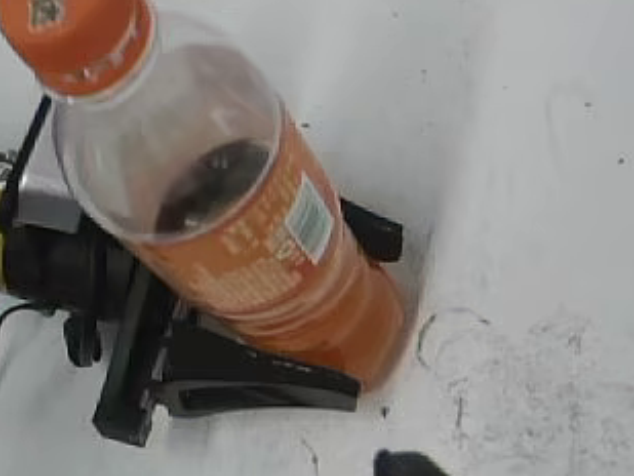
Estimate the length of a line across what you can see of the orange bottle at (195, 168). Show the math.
Physical span ≈ 5.5 cm
Endpoints: (128, 246), (268, 85)
Span in the image = √((268 − 128)² + (246 − 85)²) = 213 px
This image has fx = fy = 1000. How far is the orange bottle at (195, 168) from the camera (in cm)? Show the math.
Distance from the camera = focal length × physical span / span in the image = 1000 × 5.5 / 213 = 25.8 cm
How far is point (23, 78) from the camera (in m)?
0.53
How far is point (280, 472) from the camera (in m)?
0.41
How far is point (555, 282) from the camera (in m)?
0.39
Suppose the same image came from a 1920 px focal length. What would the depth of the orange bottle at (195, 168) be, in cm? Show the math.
Distance from the camera = focal length × physical span / span in the image = 1920 × 5.5 / 213 = 49.6 cm
